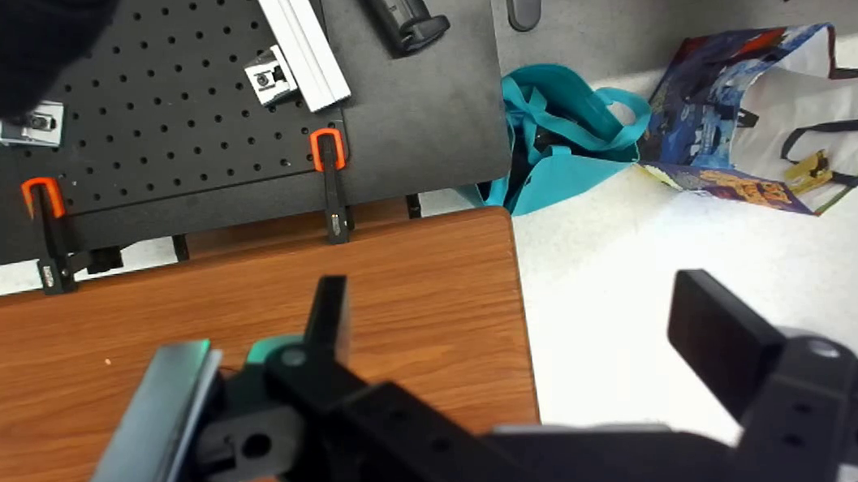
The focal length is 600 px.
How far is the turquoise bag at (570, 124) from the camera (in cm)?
105.2
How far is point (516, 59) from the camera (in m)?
1.256
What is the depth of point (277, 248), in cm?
56.9
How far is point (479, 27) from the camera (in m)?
0.551
